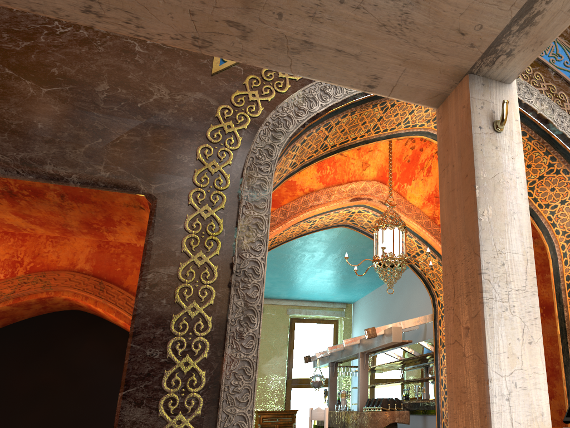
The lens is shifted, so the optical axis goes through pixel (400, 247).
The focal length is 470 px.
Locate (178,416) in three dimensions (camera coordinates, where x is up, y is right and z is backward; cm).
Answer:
(-102, -132, -287)

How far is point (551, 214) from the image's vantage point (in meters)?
5.71

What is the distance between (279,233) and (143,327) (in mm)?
4161

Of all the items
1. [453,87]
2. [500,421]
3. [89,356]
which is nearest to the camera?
[500,421]

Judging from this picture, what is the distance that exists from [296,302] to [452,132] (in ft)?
43.4

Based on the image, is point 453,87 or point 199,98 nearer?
point 453,87

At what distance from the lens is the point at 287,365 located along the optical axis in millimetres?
13960

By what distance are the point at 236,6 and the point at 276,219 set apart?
5.58m

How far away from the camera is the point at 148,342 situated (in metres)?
2.94

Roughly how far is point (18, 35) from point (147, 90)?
2.71 feet

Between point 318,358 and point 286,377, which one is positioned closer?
point 318,358

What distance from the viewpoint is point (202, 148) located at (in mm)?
3431

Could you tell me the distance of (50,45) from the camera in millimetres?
3224

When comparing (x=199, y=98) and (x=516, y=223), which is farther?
(x=199, y=98)

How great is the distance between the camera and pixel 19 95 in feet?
10.0

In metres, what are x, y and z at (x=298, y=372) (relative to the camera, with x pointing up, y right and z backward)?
(-3.67, -2.93, -14.01)

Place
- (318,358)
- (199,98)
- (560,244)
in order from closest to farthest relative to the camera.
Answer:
(199,98) < (560,244) < (318,358)

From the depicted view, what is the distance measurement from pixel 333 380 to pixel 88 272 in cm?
652

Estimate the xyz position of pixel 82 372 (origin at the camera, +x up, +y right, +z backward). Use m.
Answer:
(-1.59, -4.03, -6.07)

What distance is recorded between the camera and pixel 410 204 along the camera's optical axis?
775 cm

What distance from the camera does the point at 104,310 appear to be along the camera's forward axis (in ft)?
18.6

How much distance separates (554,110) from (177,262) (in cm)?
384

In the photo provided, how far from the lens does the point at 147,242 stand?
3.11 metres
